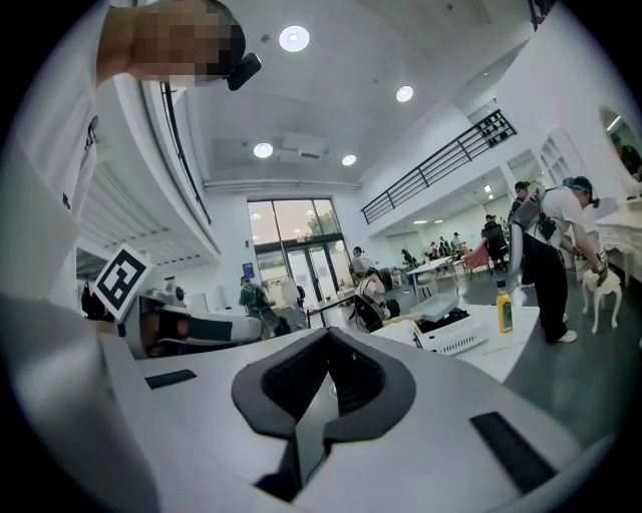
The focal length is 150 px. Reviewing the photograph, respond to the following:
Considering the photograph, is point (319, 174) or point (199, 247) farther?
point (319, 174)

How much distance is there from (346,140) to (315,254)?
3868 mm

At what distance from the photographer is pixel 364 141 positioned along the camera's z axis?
414.0 cm

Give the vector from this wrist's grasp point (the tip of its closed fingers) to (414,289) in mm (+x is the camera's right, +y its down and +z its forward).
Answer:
(1857, 661, 2776)

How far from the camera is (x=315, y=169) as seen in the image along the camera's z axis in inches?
195.05

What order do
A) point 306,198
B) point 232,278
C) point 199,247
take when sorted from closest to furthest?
1. point 199,247
2. point 232,278
3. point 306,198

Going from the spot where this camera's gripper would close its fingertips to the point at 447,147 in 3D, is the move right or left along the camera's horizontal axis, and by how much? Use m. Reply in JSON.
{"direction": "right", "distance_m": 3.326}

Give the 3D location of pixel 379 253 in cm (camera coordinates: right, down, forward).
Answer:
(213.6, -4.9, 591.2)

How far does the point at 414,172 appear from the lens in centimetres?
402.1

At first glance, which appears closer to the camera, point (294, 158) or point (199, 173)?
point (199, 173)

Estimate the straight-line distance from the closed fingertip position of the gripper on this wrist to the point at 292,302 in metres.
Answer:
4.351

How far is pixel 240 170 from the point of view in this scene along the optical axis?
13.425 feet

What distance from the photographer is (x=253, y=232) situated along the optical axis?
4.480 m

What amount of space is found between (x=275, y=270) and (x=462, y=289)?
4902 mm

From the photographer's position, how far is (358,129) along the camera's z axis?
370.7 cm

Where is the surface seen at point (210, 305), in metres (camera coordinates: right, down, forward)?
(-3.122, 1.339, 3.352)

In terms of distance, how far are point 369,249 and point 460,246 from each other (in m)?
3.236

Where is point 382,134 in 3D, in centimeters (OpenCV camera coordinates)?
(177.8, -384.4, 389.9)

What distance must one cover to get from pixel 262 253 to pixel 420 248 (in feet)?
19.554

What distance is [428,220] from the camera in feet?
16.447

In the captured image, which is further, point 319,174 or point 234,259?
point 319,174

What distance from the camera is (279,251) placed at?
467.1 cm

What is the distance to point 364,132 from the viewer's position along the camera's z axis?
150.44 inches

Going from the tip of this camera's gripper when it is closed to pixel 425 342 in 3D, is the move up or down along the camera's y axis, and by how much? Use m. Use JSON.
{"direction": "down", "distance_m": 0.260}

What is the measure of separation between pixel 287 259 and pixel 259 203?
2.164 metres

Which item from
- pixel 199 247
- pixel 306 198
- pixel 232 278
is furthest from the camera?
pixel 306 198

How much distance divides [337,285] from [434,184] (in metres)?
4.385
